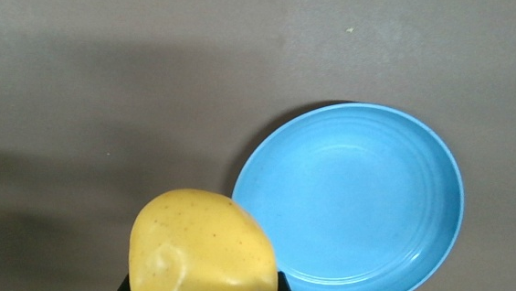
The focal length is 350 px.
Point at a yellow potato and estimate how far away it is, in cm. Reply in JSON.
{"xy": [204, 275], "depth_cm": 12.4}
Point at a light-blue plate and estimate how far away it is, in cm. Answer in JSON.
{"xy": [352, 188], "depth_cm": 31.3}
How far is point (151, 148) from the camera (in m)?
0.313
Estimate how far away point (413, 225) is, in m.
0.319
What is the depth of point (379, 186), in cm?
31.2
